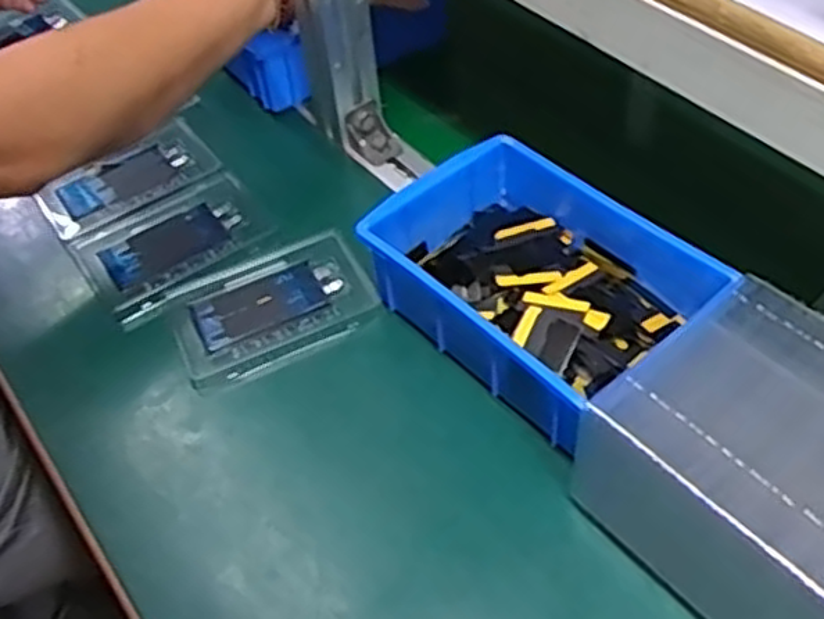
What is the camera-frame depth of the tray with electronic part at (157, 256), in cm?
62.4
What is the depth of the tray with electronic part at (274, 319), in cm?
57.6
